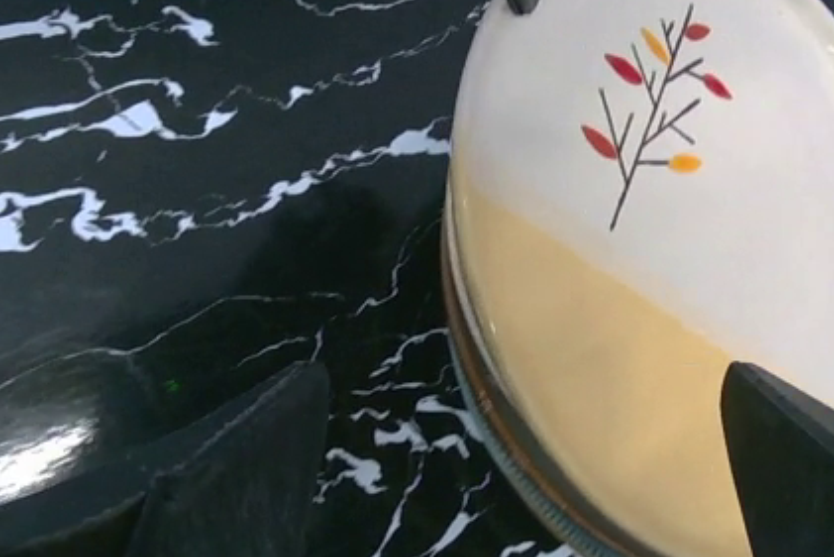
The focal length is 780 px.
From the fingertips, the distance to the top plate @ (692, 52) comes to 149 mm.
